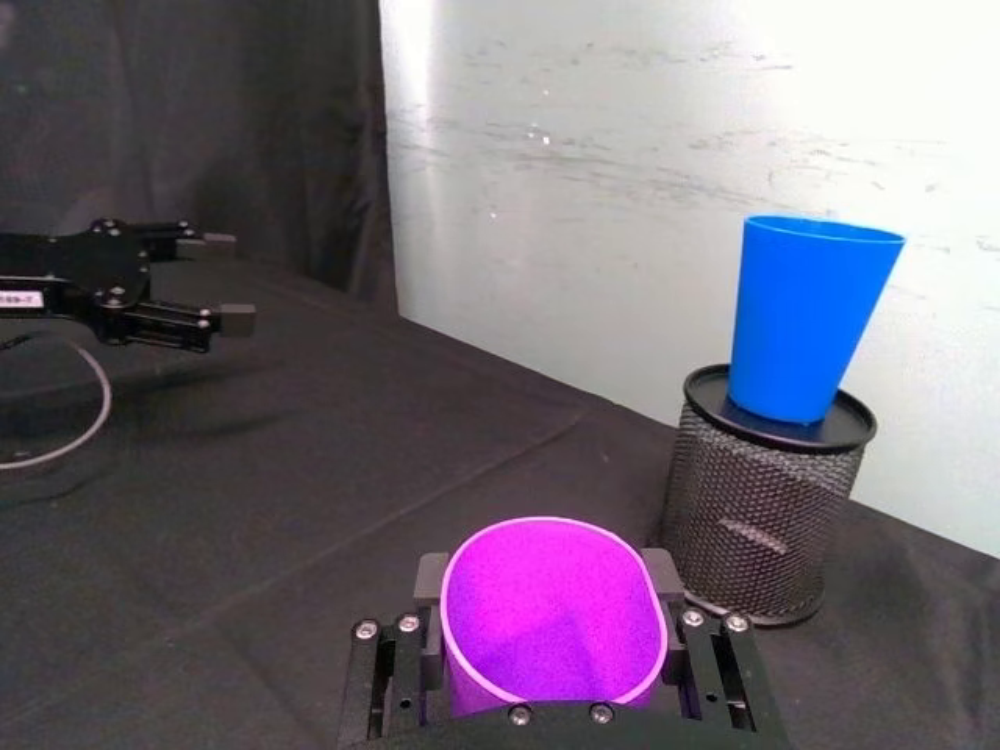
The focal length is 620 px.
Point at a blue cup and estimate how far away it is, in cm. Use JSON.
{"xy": [814, 277], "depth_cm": 23.9}
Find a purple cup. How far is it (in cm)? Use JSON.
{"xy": [550, 608], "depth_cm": 16.8}
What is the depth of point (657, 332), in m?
0.799
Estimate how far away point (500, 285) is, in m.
0.963
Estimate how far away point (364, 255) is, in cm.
97.2
